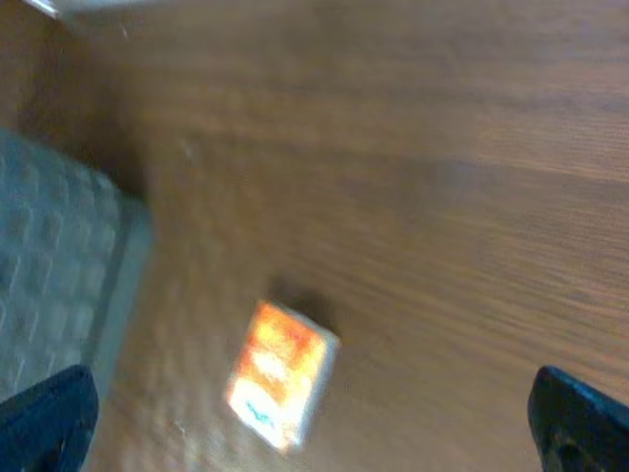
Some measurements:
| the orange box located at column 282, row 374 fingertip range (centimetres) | 17.6 |
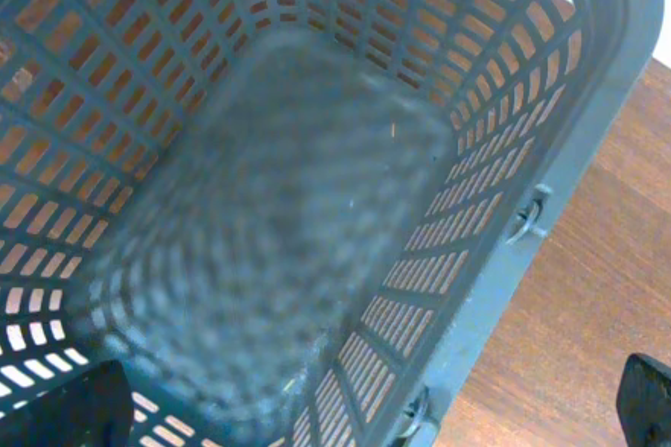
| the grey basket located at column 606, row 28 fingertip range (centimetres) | 22.1 |
